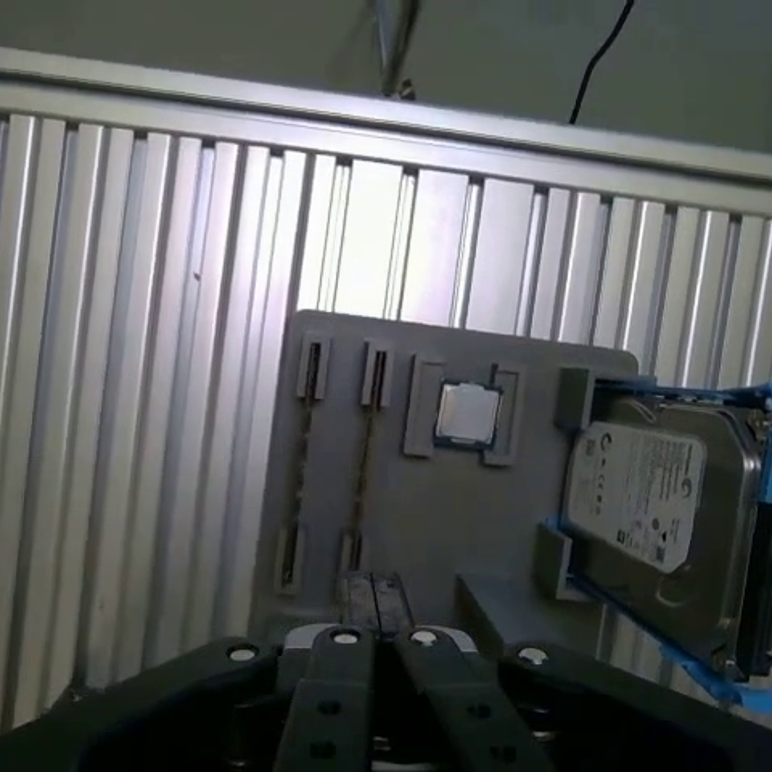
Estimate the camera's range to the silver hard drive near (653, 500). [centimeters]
28.3 cm or so.

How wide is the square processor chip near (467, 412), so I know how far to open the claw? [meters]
Just about 0.034 m.

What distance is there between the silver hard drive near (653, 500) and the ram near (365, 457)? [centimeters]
15.0 cm or so.

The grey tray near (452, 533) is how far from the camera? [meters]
I'd say 0.374 m.

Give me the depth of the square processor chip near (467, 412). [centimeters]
The depth is 35.9 cm.

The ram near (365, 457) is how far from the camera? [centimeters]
The ram near (365, 457) sits about 36.7 cm away.

